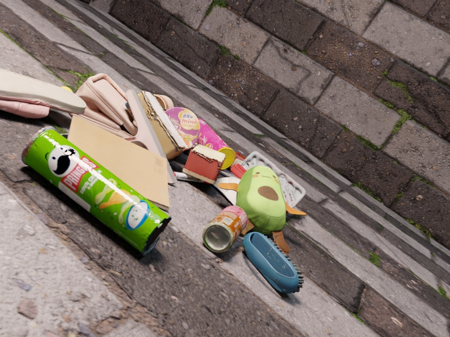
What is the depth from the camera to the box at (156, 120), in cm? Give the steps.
Edges: (128, 90), (175, 157)
Real size parallel to the image plane ~ 19.3 cm
Apparent size = sqrt((175 - 128)**2 + (157 - 90)**2) = 82 px
Focal length ~ 450 px
Depth = focal length * real size / apparent size = 450 * 19.3 / 82 = 105.9 cm
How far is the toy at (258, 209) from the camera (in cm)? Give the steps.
Edges: (234, 182), (288, 253)
Real size parallel to the image plane ~ 20.6 cm
Apparent size = sqrt((288 - 234)**2 + (253 - 182)**2) = 89 px
Depth = focal length * real size / apparent size = 450 * 20.6 / 89 = 104.2 cm
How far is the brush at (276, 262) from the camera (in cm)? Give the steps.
Edges: (247, 233), (297, 292)
Real size parallel to the image plane ~ 14.2 cm
Apparent size = sqrt((297 - 247)**2 + (292 - 233)**2) = 77 px
Depth = focal length * real size / apparent size = 450 * 14.2 / 77 = 83.0 cm
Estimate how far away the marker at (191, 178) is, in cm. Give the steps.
Edges: (173, 171), (205, 182)
Real size parallel to the image plane ~ 8.0 cm
Apparent size = sqrt((205 - 173)**2 + (182 - 171)**2) = 34 px
Depth = focal length * real size / apparent size = 450 * 8.0 / 34 = 105.9 cm
